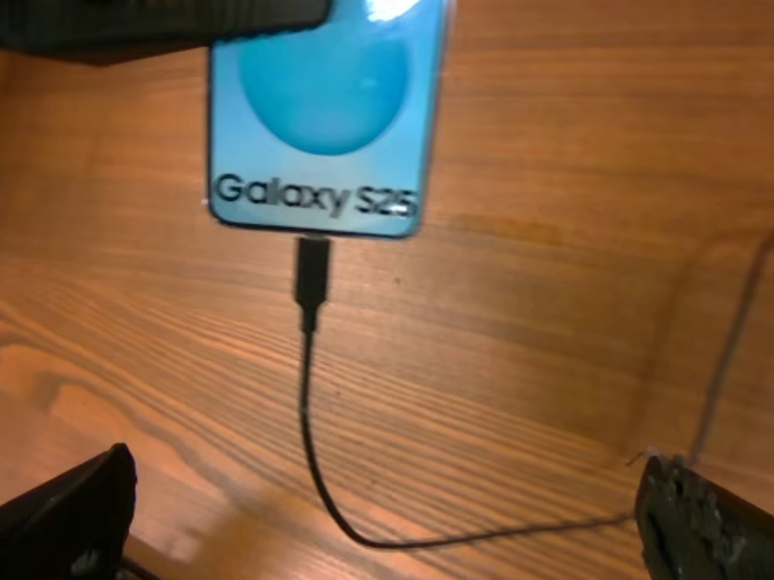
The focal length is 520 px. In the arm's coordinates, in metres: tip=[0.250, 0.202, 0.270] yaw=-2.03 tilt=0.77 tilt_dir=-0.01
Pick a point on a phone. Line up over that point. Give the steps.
Phone: pixel (321, 91)
Going straight down, the gripper lands at: (554, 436)
Offset right in the picture ≈ -0.034 m
Offset up in the picture ≈ 0.107 m
Picture right, in the arm's axes = (cos(yaw), sin(yaw)) = (cos(-2.03), sin(-2.03)) = (-0.443, -0.896)
Picture up, in the arm's axes = (-sin(yaw), cos(yaw)) = (0.896, -0.443)
Move = offset right * picture right + offset up * picture up = -0.034 * (-0.443, -0.896) + 0.107 * (0.896, -0.443) = (0.111, -0.017) m
Target = tip + move = (0.250, 0.202) + (0.111, -0.017) = (0.361, 0.185) m
Distance to move = sqrt(0.111^2 + (-0.017)^2) = 0.112 m
Lined up already (within 0.02 m)? 0.112 >= 0.02, so no
